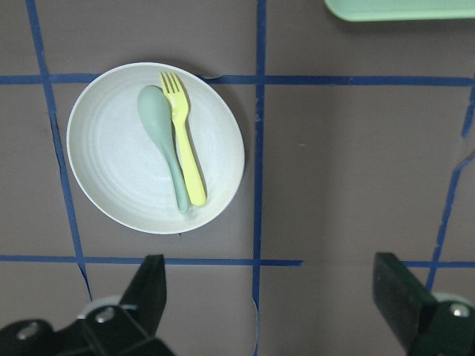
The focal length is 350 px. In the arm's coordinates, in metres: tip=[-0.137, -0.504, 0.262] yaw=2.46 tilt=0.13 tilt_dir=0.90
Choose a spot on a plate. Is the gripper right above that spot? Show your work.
Plate: at (121, 170)
Spot straight below the gripper: (257, 134)
Error right in the image ≈ -0.166 m
Error up in the image ≈ -0.040 m
Image right, in the arm's axes = (cos(yaw), sin(yaw)) = (cos(2.46), sin(2.46)) = (-0.777, 0.630)
Image up, in the arm's axes = (-sin(yaw), cos(yaw)) = (-0.630, -0.777)
Move = error right · image right + error up · image up = -0.166 · (-0.777, 0.630) + (-0.040) · (-0.630, -0.777) = (0.154, -0.074) m
Target = tip + move = (-0.137, -0.504) + (0.154, -0.074) = (0.017, -0.578) m
Length of the move = √(0.154² + (-0.074)²) = 0.171 m
Lined up (within 0.02 m)? 0.171 ≥ 0.02, so no
